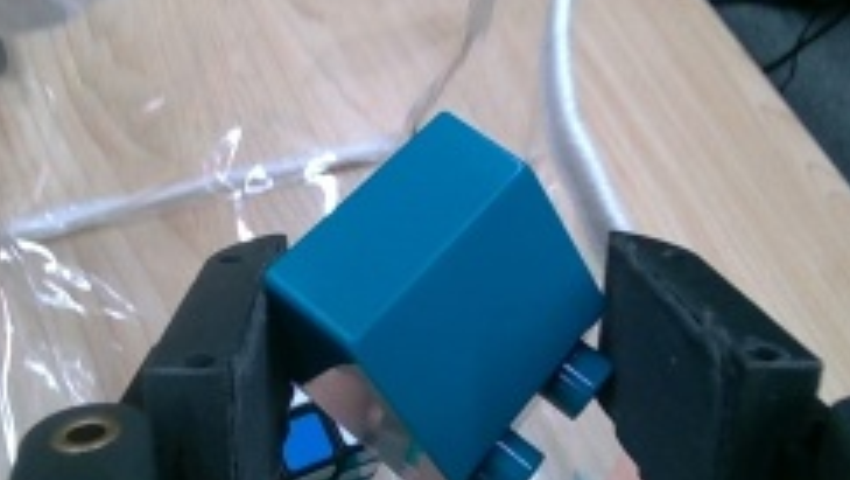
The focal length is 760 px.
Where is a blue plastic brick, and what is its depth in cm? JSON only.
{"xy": [431, 289], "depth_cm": 8.2}
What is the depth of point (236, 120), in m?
0.355
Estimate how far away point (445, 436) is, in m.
0.086
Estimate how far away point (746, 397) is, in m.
0.068
